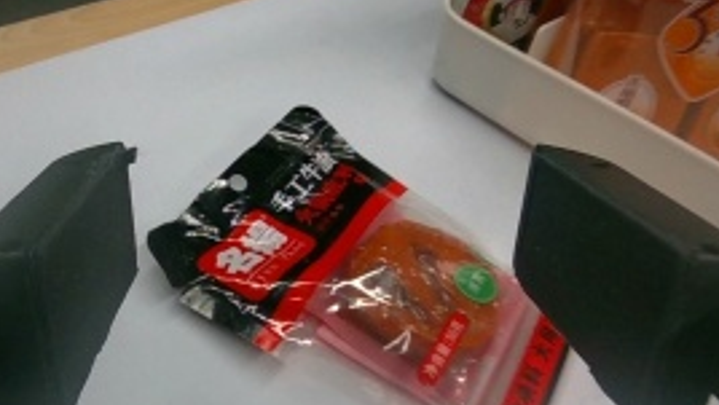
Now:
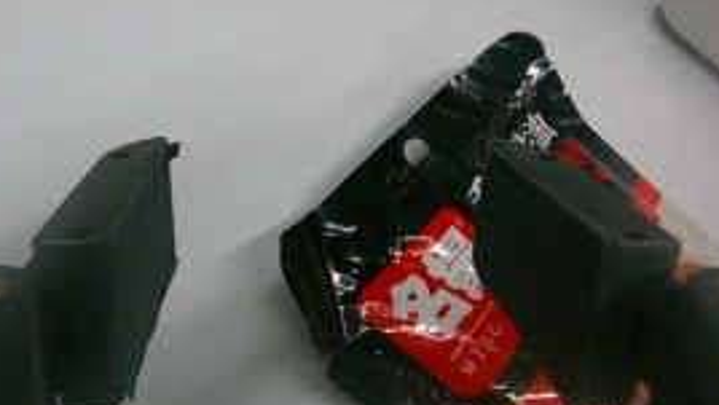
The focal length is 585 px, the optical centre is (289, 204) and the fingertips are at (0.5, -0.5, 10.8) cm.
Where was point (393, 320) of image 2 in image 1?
[216, 269]
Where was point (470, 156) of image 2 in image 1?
[273, 181]
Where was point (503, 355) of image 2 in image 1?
[277, 278]
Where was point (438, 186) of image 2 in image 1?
[250, 199]
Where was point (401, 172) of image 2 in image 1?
[227, 193]
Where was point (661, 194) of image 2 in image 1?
[407, 189]
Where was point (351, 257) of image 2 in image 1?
[195, 241]
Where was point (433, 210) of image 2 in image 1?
[246, 212]
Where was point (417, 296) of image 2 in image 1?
[233, 256]
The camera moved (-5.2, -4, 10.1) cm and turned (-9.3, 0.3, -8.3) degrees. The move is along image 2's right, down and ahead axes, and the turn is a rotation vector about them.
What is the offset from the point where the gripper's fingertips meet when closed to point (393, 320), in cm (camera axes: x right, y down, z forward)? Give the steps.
Same point in image 1: (216, 269)
Lens distortion: small
Without the rotation = (216, 269) rotated by (9.3, -0.3, 8.3) degrees = (211, 163)
Shift in x = 211 - 393 = -182 px
Pixels from centre = 211 - 289 = -78 px
Depth = (focal length * move right - pixels from centre * move ahead) / shift = (585 * (-5.2) - (-78) * 10.1) / (-182) = (-3042 - (-787.8)) / (-182) = -2254.2 / (-182) = 12.4 cm
Right of the camera = (x - centre x) * depth / focal length = (393 - 289) * 12.4 / 585 = 2.2 cm
Down from the camera = (y - centre y) * depth / focal length = (320 - 204) * 12.4 / 585 = 2.5 cm
Offset = (right, down, depth) - fingertips = (2.2, 2.5, 12.4) - (0.5, -0.5, 10.8) = (1.7, 3.0, 1.6) cm
Between the fingers? no
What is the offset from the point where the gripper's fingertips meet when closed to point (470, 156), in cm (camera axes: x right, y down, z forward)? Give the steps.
Same point in image 1: (273, 181)
Lens distortion: small
Without the rotation = (273, 181) rotated by (9.3, -0.3, 8.3) degrees = (280, 82)
Shift in x = 280 - 470 = -190 px
Pixels from centre = 280 - 289 = -9 px
Depth = (focal length * move right - pixels from centre * move ahead) / shift = (585 * (-5.2) - (-9) * 10.1) / (-190) = (-3042 - (-90.9)) / (-190) = -2951.1 / (-190) = 15.5 cm
Right of the camera = (x - centre x) * depth / focal length = (470 - 289) * 15.5 / 585 = 4.8 cm
Down from the camera = (y - centre y) * depth / focal length = (156 - 204) * 15.5 / 585 = -1.3 cm
Offset = (right, down, depth) - fingertips = (4.8, -1.3, 15.5) - (0.5, -0.5, 10.8) = (4.3, -0.8, 4.7) cm
Between the fingers? no
